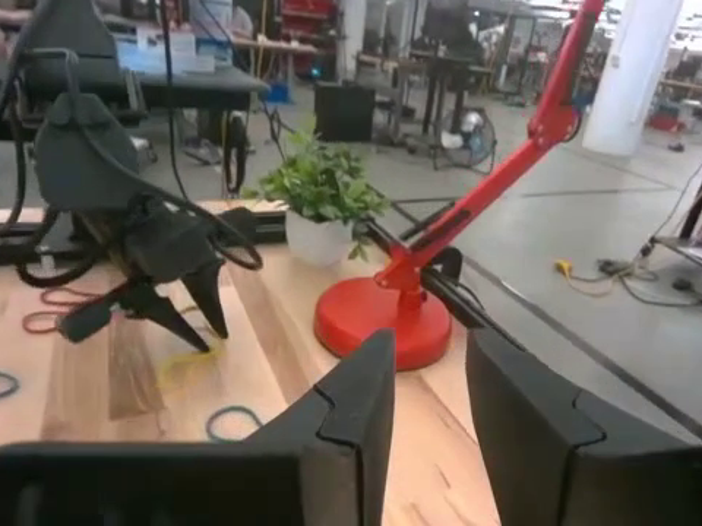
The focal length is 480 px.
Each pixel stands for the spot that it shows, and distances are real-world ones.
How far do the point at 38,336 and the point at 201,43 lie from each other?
96.4 cm

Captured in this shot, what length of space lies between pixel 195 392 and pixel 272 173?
30.3cm

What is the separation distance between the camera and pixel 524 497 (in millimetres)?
72

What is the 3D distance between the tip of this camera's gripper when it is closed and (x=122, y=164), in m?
0.308

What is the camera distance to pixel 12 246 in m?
0.561

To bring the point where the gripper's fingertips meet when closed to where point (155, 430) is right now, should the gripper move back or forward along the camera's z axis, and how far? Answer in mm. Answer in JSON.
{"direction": "forward", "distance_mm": 262}

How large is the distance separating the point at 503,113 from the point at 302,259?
4.707 metres

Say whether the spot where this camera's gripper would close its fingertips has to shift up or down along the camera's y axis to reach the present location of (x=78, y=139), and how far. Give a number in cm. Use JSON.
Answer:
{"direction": "up", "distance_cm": 10.1}

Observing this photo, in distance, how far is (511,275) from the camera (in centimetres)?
264.0

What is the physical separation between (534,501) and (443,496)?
30.2cm

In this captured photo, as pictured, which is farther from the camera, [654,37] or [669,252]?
[654,37]

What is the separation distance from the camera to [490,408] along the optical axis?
8.7cm

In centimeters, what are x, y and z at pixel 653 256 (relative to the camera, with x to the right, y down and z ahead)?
(198.8, -4.4, 297.1)

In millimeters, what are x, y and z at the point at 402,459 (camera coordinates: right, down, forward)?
(41, 152, 363)

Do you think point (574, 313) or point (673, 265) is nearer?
point (574, 313)

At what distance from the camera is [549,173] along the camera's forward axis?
4.701 meters

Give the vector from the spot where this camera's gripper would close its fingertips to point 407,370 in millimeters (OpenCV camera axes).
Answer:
(37, 85, 349)

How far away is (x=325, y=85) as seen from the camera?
456.4 centimetres

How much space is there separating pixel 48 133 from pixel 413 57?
4.734 m

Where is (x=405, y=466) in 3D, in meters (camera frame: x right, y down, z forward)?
(0.042, 0.154, 0.356)

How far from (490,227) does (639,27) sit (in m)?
2.946

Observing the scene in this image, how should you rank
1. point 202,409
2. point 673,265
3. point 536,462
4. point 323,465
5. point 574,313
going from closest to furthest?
point 323,465 → point 536,462 → point 202,409 → point 574,313 → point 673,265

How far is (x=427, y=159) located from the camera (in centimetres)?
478.1

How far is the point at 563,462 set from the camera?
0.193ft

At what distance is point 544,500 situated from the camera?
65mm

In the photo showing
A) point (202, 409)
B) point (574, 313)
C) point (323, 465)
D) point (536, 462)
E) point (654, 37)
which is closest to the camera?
point (323, 465)

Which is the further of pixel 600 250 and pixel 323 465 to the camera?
pixel 600 250
